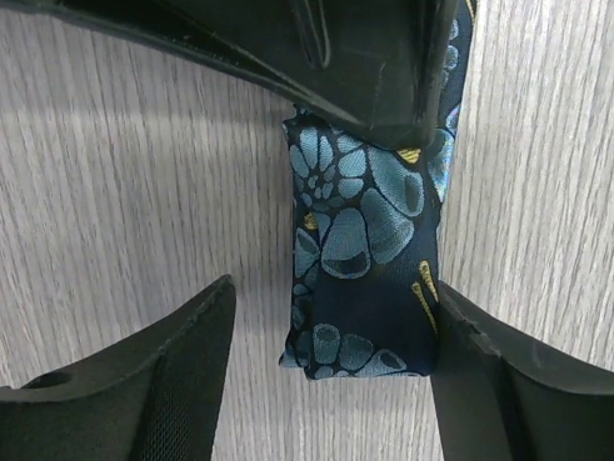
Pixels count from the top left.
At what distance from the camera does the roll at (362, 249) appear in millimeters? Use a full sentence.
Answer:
The roll at (362, 249) appears at a camera distance of 114 mm.
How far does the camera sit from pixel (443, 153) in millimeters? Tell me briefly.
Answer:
The scene depth at pixel (443, 153) is 116 mm.
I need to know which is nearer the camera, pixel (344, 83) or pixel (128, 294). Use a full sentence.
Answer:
Comparing pixel (344, 83) and pixel (128, 294), the smaller distance from the camera belongs to pixel (344, 83).
